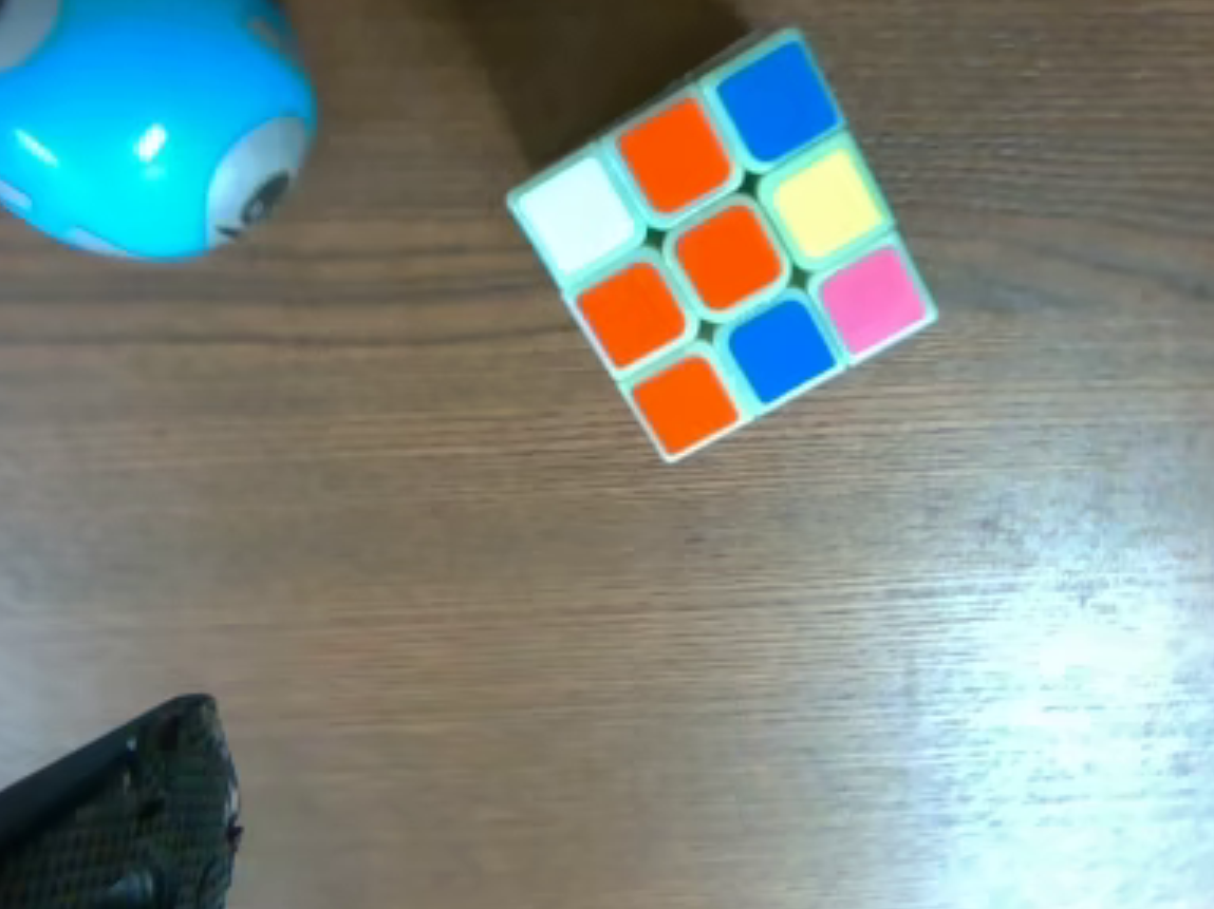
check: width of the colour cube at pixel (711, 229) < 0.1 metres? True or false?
True.
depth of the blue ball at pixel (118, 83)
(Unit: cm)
Approximately 16 centimetres.
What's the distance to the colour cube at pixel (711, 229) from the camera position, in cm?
Approximately 17 centimetres.
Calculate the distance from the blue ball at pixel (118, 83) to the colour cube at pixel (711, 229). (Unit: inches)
Approximately 4 inches.
